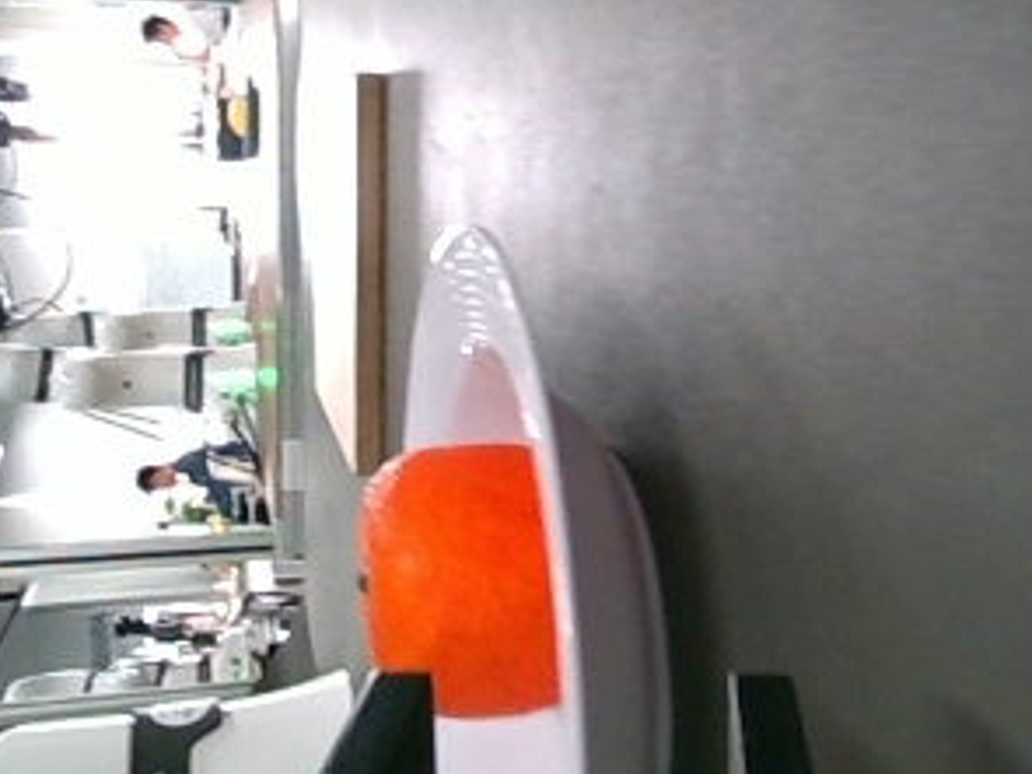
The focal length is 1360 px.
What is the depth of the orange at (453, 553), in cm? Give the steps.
True span ≈ 6.1 cm
Opposite edges: (444, 447), (469, 716)
Span in the image = √((469 − 444)² + (716 − 447)²) = 270 px
Depth = focal length × true span / span in the image = 1360 × 6.1 / 270 = 30.7 cm
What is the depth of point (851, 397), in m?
0.213
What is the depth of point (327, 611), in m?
1.121
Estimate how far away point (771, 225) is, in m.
0.244
